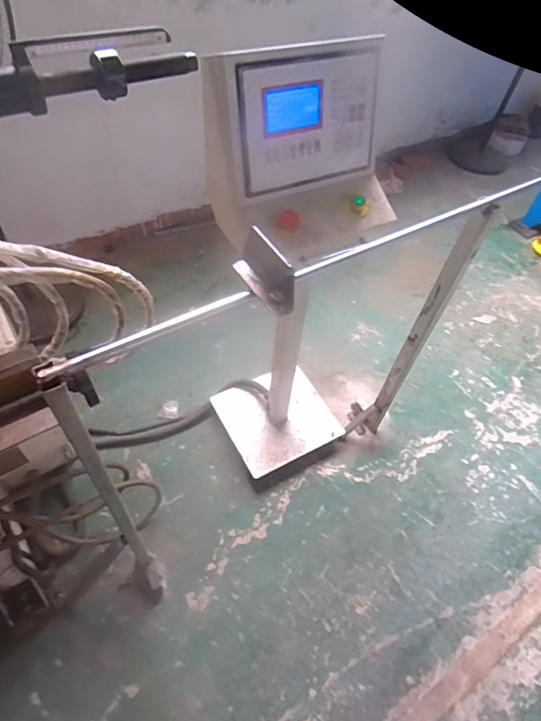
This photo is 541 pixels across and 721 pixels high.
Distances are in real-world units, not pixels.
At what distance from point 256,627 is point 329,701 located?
0.266m

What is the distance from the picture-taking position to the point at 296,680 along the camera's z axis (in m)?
1.227

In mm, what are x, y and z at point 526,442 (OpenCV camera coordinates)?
(1012, 325, 1750)

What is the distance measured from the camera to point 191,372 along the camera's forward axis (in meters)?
1.855

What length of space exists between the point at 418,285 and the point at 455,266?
1.205m

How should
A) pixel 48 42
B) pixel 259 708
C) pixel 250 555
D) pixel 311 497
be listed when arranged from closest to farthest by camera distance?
1. pixel 48 42
2. pixel 259 708
3. pixel 250 555
4. pixel 311 497

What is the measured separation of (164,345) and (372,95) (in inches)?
49.73

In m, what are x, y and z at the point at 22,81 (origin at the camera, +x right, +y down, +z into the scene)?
(-0.349, -0.393, 0.622)

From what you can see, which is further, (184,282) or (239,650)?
(184,282)

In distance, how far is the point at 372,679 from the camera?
4.059 ft

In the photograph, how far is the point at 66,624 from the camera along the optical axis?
128.6cm

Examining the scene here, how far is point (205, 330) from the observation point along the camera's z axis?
1929 mm

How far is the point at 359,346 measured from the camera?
199.4 cm

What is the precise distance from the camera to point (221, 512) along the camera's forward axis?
1.474m

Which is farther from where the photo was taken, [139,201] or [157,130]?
[139,201]

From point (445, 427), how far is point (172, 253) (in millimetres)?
1511

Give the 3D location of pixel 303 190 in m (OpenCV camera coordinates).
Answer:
(0.068, -0.350, 0.909)

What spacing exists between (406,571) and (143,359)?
4.104 feet

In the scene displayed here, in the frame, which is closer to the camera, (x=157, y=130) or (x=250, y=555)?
(x=250, y=555)

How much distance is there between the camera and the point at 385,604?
4.478 feet

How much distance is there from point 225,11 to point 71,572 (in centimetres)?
215.5

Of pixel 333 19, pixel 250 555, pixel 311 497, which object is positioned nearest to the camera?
pixel 250 555

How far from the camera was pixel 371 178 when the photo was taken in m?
0.998
